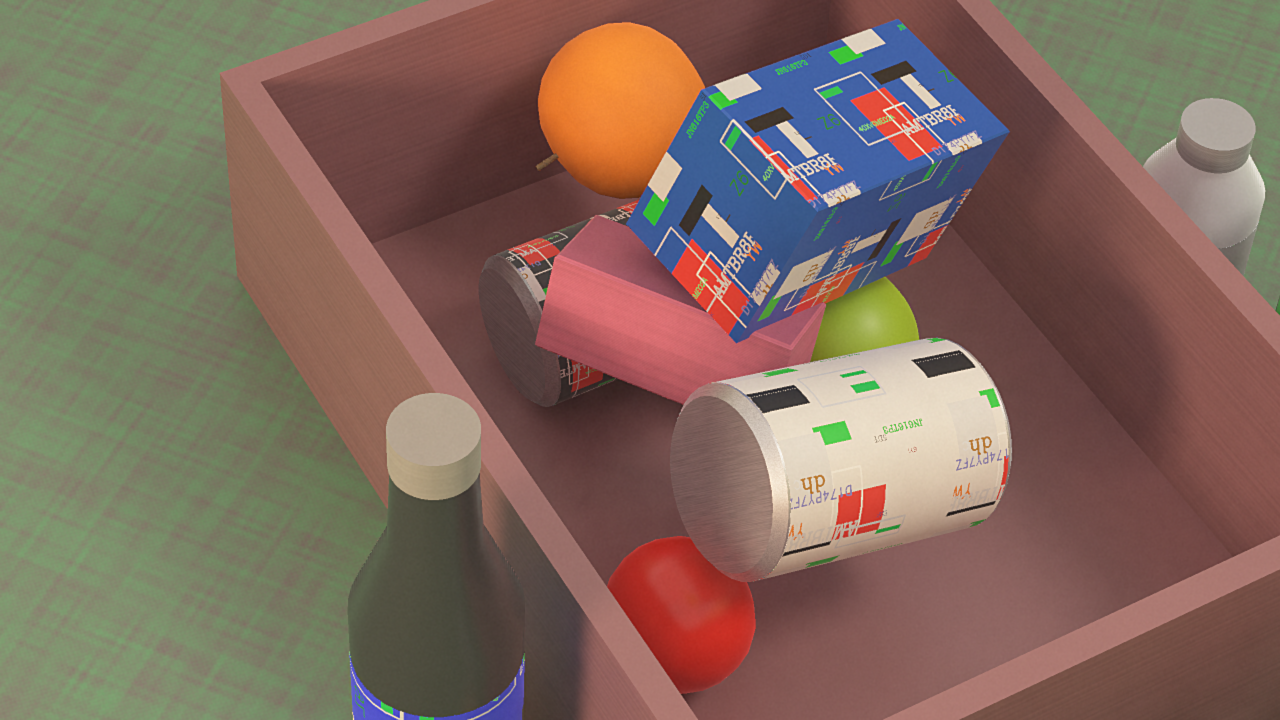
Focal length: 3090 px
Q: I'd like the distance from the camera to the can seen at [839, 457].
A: ~43.7 inches
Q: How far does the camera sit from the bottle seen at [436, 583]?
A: ~39.6 inches
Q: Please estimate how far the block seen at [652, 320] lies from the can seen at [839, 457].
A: ~4.2 inches
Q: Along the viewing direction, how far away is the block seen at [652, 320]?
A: ~46.4 inches
